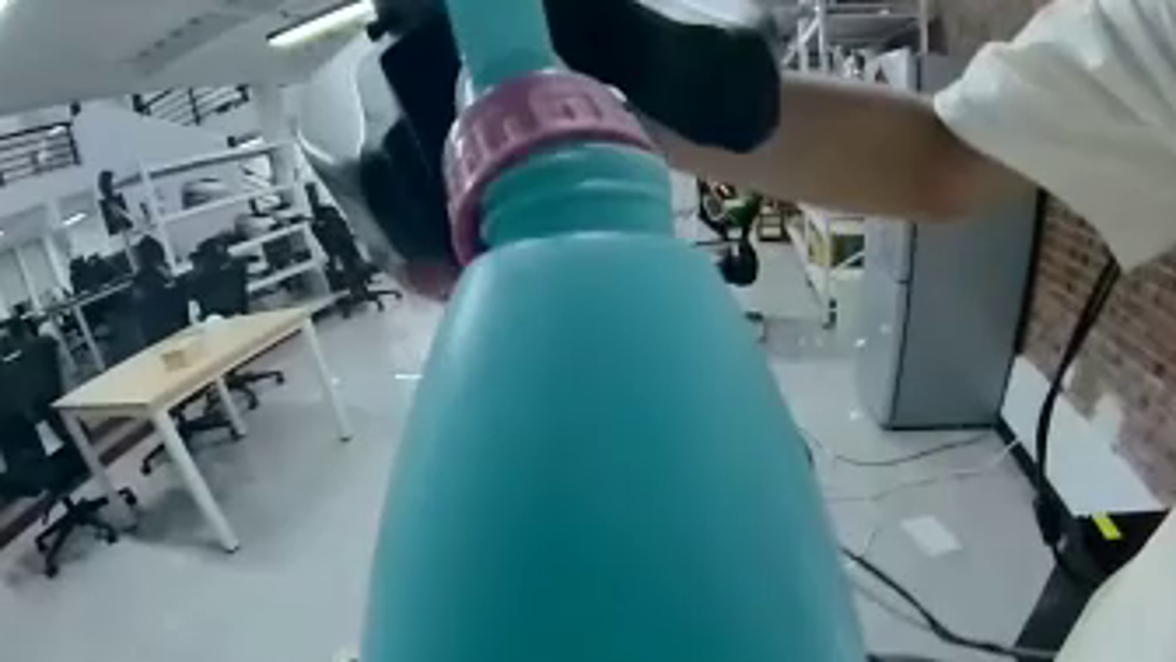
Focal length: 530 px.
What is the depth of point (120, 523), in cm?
228.5
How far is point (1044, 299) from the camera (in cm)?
179.6
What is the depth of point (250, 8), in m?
2.88
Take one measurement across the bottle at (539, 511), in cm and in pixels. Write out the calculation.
True size: about 6.5 cm
Edges: (383, 511), (824, 511)
Size in the image = 824 - 383 = 441 px
